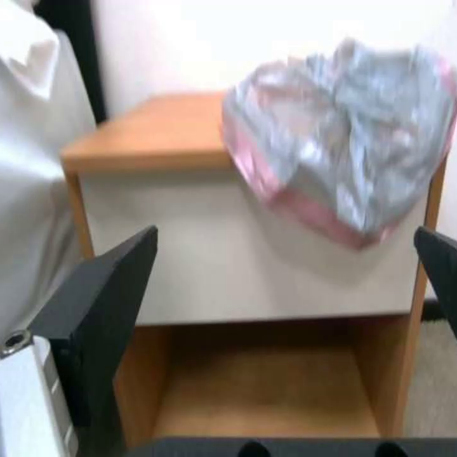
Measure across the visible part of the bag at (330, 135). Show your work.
Actual span ≈ 17.4 cm
Opposite edges: (290, 210), (377, 50)
Apparent span = √((377 − 290)² + (210 − 50)²) = 182 px
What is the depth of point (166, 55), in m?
0.585
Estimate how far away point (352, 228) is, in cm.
24.4
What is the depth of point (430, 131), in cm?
24.7
